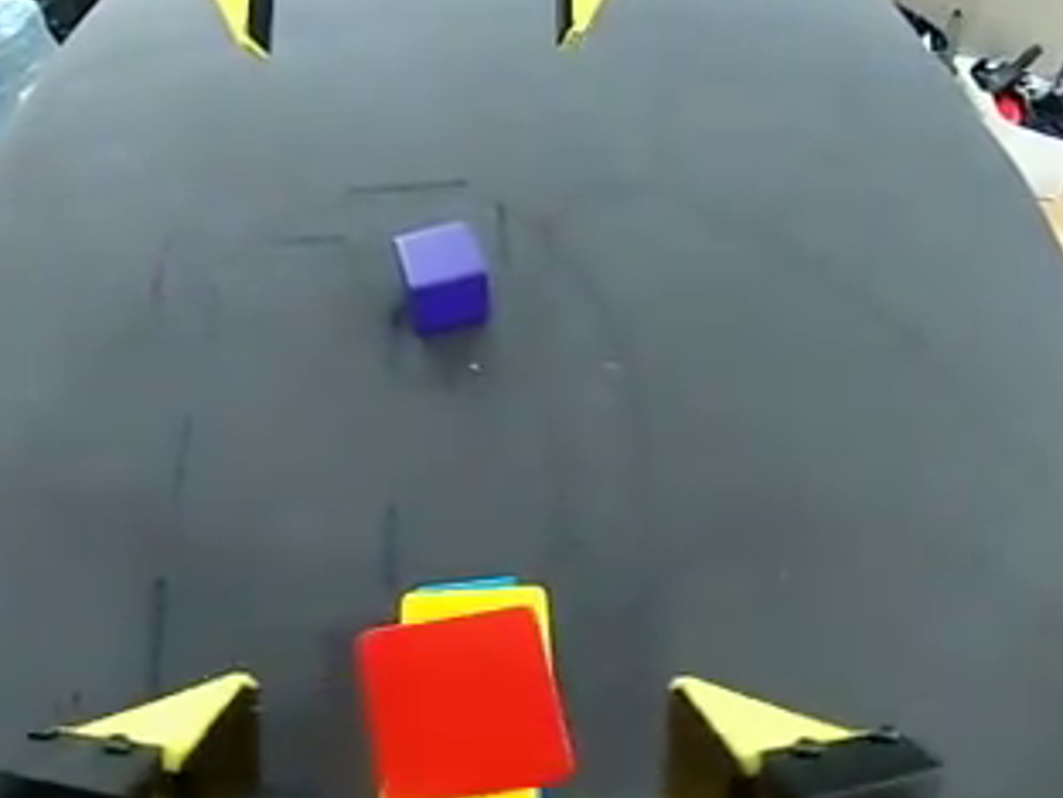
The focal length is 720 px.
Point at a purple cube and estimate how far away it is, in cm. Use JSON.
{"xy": [444, 260], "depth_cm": 27.1}
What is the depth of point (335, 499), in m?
0.258
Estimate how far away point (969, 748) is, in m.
0.192
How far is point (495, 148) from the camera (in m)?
0.349
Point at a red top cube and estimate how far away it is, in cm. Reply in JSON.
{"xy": [461, 693], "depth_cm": 11.3}
